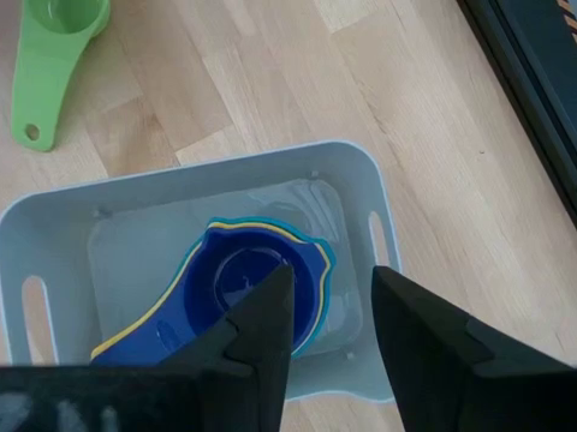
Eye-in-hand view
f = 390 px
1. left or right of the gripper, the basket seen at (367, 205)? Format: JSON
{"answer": "right"}
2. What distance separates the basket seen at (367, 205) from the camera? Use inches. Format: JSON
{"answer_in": 9.1}
